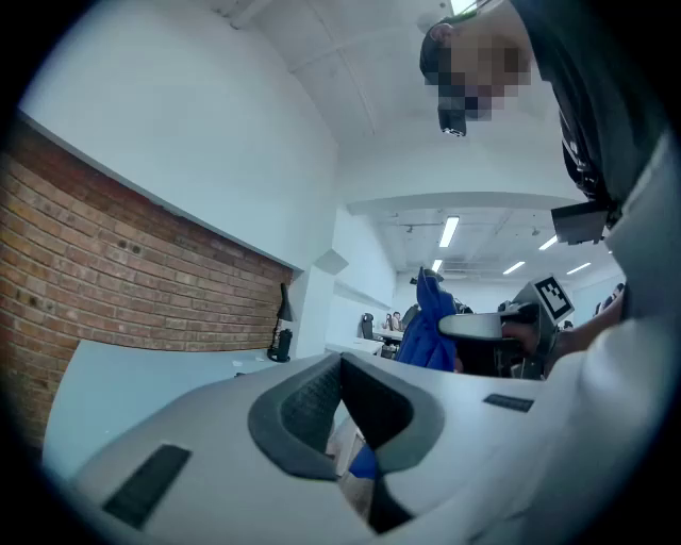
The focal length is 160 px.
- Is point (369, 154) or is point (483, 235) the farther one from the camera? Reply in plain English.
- Probably point (483, 235).
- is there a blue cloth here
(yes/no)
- Yes
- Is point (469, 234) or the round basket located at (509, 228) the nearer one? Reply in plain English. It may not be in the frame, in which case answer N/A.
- N/A
